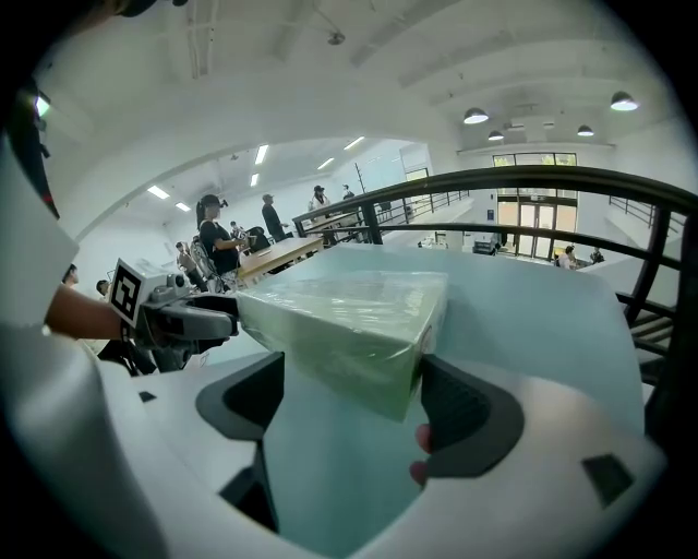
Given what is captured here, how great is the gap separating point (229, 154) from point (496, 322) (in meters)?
2.833

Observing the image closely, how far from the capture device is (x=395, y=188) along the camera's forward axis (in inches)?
31.16

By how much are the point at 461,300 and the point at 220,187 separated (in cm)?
731.9

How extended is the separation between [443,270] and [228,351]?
653 millimetres

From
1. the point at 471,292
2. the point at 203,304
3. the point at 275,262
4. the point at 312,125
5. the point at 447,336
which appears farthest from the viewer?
the point at 312,125

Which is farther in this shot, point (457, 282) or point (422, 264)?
point (422, 264)

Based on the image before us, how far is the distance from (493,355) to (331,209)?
1.440 m

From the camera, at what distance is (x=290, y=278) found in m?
0.732

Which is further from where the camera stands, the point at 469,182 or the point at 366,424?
the point at 469,182

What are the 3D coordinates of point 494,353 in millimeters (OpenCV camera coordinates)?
(223, 122, 188)

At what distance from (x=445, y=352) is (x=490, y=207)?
8.730 m

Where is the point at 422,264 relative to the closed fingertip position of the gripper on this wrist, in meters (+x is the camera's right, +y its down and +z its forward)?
(0.247, -0.083, 0.401)

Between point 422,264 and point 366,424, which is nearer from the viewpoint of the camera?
point 366,424

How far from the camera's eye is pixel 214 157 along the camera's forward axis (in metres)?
1.447

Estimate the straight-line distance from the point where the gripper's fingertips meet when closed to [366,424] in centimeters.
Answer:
15.0

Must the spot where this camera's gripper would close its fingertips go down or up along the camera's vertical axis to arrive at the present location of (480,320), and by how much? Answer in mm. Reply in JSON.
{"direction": "down", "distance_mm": 34}

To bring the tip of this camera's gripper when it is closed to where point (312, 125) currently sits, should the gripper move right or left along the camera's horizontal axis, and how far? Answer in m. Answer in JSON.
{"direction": "left", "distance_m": 0.560}

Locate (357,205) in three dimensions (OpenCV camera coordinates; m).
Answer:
(0.056, -0.476, 1.095)

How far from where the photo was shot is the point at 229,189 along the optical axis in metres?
4.881

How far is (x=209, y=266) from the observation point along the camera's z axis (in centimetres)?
139.4

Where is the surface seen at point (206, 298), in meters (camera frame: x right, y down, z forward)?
(-0.227, 0.039, 0.211)

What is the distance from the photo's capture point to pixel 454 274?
1.329ft

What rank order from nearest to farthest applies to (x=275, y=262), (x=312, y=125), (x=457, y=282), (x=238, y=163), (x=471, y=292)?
(x=471, y=292) → (x=457, y=282) → (x=275, y=262) → (x=312, y=125) → (x=238, y=163)

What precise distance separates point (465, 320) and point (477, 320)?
0.023 meters

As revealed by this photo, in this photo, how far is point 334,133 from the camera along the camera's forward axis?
223.7 cm

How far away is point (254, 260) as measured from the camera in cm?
161.2

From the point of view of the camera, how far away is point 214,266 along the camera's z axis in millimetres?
1438
